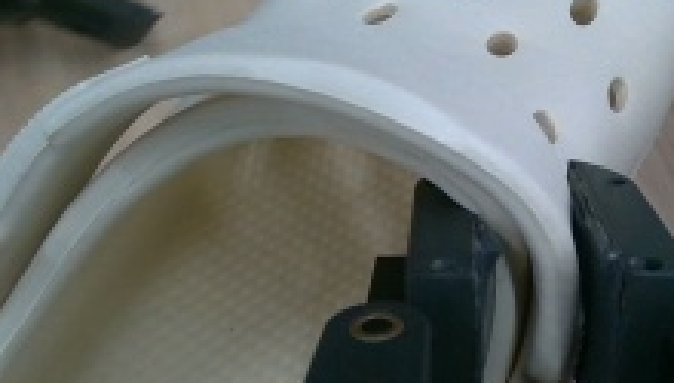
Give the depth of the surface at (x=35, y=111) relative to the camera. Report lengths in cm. 29.7
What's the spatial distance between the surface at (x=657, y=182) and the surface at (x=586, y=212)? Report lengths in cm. 18.4
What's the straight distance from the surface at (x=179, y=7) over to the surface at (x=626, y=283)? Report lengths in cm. 27.4
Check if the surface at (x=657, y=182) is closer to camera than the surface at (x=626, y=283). nope
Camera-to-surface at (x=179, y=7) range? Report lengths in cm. 30.9
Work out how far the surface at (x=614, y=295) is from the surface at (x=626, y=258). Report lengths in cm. 0.4
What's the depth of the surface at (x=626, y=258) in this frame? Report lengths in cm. 7.3
